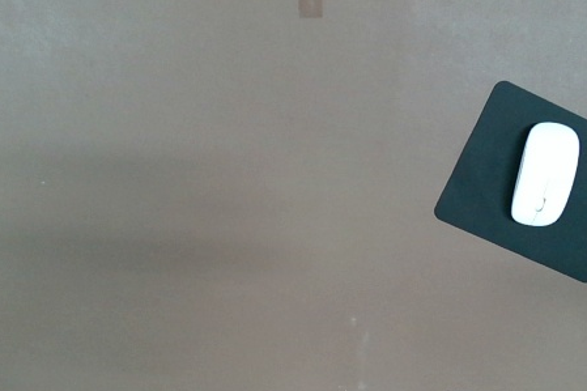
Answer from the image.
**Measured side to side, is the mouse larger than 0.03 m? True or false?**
true

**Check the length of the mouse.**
~0.11 m

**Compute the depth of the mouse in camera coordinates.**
~0.54 m

